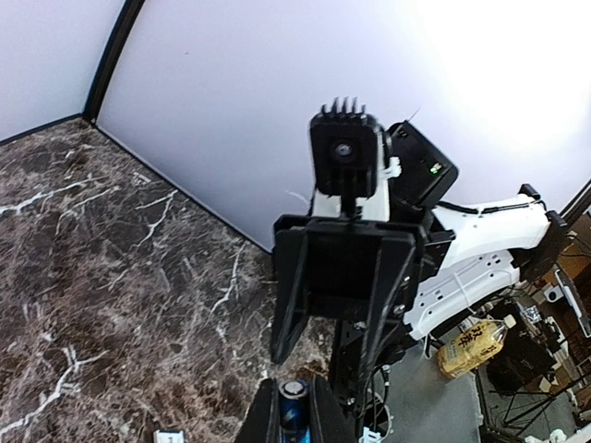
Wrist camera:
I'm trying to tell which is farther from the camera, pixel column 211, row 404 or pixel column 464, row 129. Pixel column 464, row 129
Pick the farther one: pixel column 559, row 150 or pixel column 467, row 293. Pixel column 559, row 150
How far are pixel column 559, row 150 and pixel column 464, row 129 from each other? 0.230m
For the log: distance between pixel column 60, row 78 and pixel column 138, row 123? 0.214m
What depth would a depth sensor at the camera report for pixel column 60, row 78? 0.482m
What distance separates pixel column 138, row 123 from the camera? 0.645m
